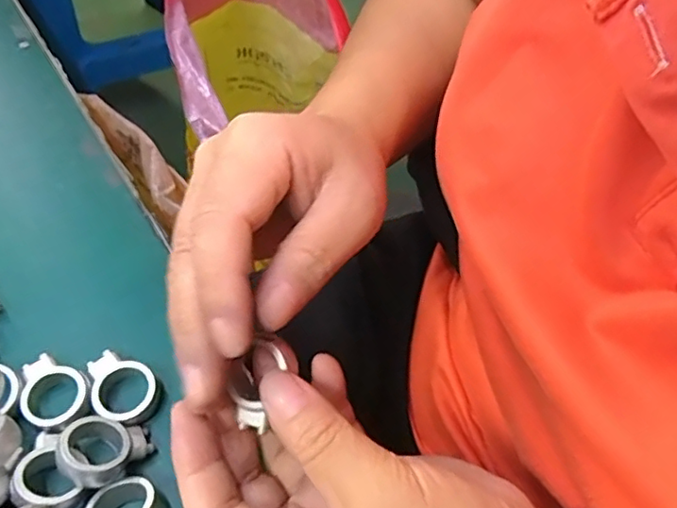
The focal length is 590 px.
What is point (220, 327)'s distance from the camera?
0.181 m

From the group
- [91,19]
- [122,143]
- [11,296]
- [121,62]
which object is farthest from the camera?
[91,19]

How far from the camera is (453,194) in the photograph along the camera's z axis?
0.806ft

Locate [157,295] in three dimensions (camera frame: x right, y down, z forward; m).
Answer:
(-0.086, 0.020, 0.282)

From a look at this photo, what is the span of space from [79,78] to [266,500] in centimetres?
113.8

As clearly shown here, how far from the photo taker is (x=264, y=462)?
22.3cm

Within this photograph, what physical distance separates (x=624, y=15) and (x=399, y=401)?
269mm

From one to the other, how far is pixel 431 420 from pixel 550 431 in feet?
0.378

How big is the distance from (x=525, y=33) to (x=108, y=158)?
228 mm

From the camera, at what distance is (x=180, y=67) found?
562 millimetres

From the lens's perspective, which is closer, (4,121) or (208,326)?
(208,326)

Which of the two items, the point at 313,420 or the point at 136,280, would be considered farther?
the point at 136,280

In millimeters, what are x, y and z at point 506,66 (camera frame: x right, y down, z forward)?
(62, -70, 220)

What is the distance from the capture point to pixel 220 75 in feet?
2.693

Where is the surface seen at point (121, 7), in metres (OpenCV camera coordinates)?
(-0.527, -0.599, 1.438)

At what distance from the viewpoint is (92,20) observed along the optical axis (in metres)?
1.402

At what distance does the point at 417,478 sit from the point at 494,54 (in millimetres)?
156

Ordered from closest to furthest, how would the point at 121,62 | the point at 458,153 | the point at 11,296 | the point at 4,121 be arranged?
the point at 458,153 → the point at 11,296 → the point at 4,121 → the point at 121,62

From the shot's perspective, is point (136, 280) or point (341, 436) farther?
point (136, 280)

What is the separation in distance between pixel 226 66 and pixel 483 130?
65.6 cm

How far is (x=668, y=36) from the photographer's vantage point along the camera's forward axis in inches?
5.81

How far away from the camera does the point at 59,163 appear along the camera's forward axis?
1.062 feet

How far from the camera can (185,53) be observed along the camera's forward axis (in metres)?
0.561
